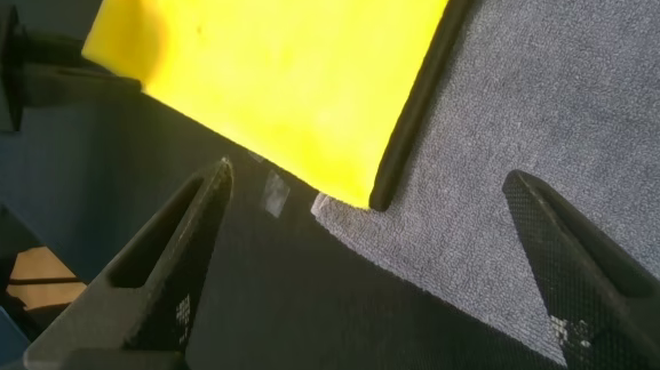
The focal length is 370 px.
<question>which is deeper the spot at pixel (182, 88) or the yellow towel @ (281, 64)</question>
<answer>spot at pixel (182, 88)</answer>
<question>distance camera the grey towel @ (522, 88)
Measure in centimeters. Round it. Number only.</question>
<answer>17</answer>
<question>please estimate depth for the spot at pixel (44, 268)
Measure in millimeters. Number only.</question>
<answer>1588</answer>
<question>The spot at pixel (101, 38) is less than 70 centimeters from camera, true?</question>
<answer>Yes.</answer>
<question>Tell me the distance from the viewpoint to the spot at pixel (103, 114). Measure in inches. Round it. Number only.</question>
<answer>14</answer>
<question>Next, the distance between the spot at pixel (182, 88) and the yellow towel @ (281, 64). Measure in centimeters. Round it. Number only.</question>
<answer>10</answer>
